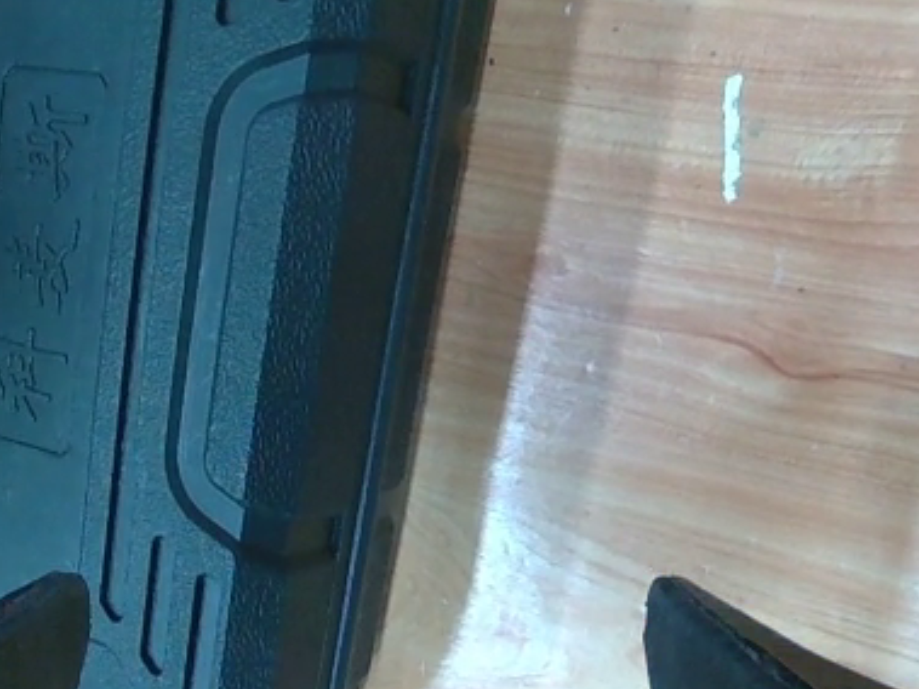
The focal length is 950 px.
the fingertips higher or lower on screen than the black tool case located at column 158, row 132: Lower.
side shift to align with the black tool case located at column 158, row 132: Left: 4.1 cm.
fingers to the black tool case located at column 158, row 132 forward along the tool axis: 8.8 cm.
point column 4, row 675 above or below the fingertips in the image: Below.
